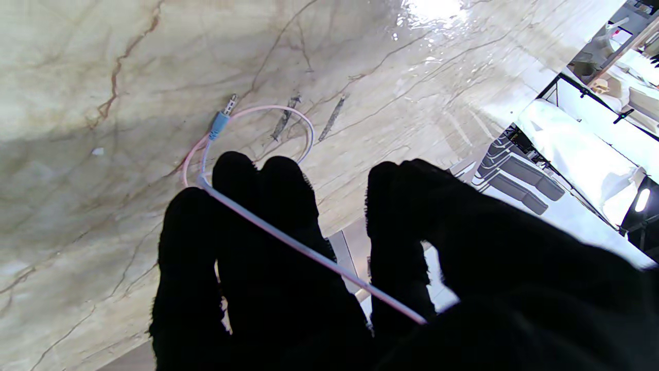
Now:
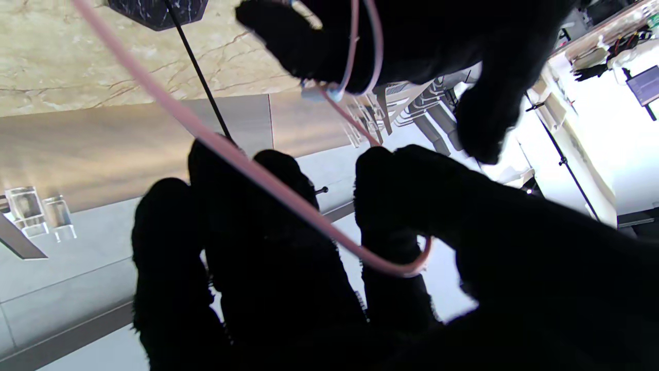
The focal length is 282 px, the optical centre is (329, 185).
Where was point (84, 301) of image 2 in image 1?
out of view
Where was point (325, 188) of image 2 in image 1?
hidden
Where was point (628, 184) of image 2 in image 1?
out of view
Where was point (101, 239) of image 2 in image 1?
out of view
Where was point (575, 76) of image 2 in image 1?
[654, 63]
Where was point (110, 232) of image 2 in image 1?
out of view
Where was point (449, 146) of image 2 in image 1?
[543, 198]
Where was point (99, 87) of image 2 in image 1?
hidden
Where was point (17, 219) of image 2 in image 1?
out of view
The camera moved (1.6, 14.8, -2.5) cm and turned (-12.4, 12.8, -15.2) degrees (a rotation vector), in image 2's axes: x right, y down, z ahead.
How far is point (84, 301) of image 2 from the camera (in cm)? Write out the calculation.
Match in image 1: out of view, so can't triangulate
Estimated depth ≈ 36.7 cm
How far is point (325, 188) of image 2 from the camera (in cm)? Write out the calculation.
Match in image 1: hidden, so can't triangulate
Estimated depth ≈ 70.4 cm
